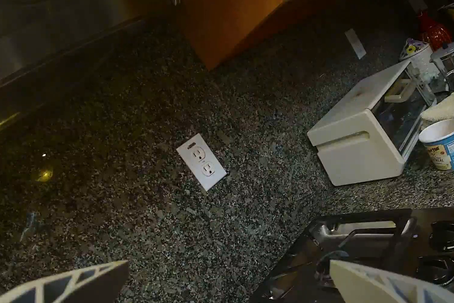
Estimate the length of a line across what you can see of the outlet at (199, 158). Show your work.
Physical size: about 11.2 cm
Endpoints: (187, 141), (216, 182)
Size in pixels = sqrt((216 - 187)^2 + (182 - 141)^2) = 50 px
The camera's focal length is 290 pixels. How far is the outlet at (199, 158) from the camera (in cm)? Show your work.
Depth = focal length * physical size / size in pixels = 290 * 11.2 / 50 = 65.0 cm
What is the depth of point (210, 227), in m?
0.638
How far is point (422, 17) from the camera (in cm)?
122.2
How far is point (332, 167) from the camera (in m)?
0.807
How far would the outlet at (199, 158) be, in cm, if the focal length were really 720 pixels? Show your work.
Depth = focal length * physical size / size in pixels = 720 * 11.2 / 50 = 161.3 cm
